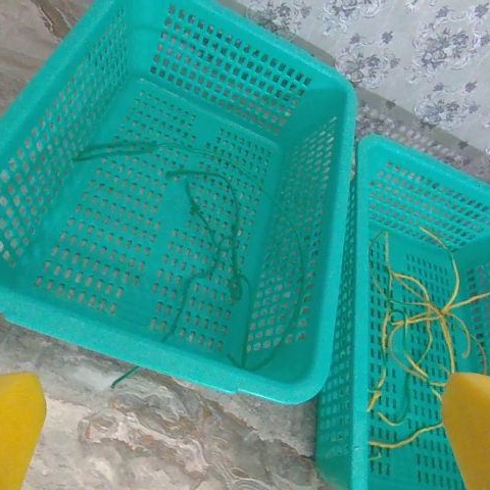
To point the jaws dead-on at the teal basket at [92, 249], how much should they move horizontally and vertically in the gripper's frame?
left: 132 mm and down: 84 mm

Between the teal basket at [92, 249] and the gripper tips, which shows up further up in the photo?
the teal basket at [92, 249]

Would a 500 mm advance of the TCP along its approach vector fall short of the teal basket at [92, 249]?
no

